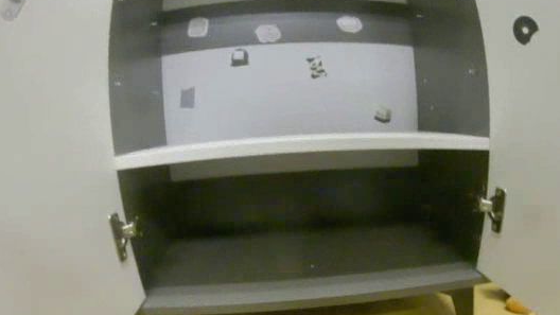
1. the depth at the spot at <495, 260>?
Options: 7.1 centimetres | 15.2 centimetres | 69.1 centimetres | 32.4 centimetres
32.4 centimetres
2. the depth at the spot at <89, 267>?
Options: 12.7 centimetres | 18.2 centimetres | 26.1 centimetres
26.1 centimetres
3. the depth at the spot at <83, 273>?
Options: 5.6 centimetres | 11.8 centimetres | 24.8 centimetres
24.8 centimetres
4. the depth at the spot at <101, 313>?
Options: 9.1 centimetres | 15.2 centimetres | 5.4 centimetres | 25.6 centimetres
25.6 centimetres
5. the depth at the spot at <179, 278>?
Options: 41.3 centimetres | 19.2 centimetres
41.3 centimetres
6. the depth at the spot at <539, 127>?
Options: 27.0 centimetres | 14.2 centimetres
27.0 centimetres
